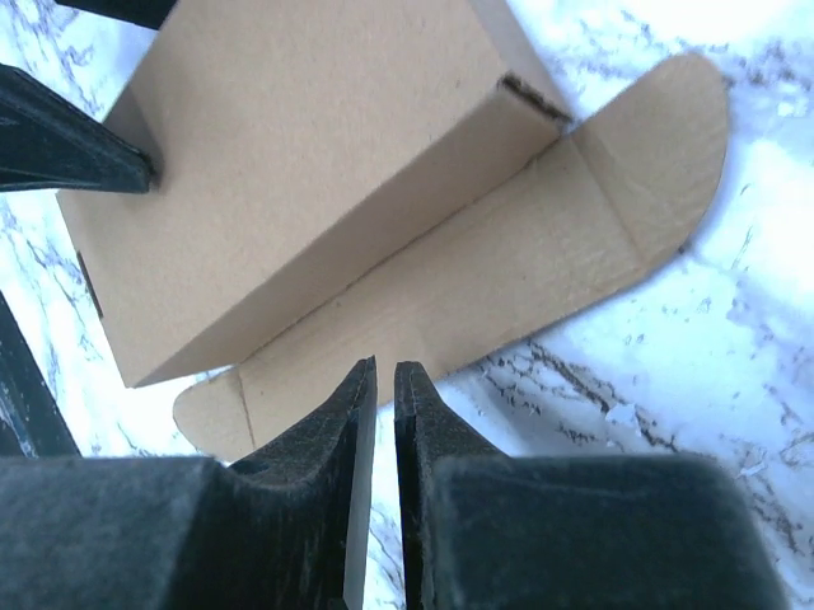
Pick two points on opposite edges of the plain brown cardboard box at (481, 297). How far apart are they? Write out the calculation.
Actual span: about 4.5 cm
Edges: (435, 230), (511, 341)
Span in pixels = sqrt((511 - 435)^2 + (341 - 230)^2) = 135 px
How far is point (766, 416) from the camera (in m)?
0.129
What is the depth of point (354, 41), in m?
0.121
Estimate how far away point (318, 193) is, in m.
0.133
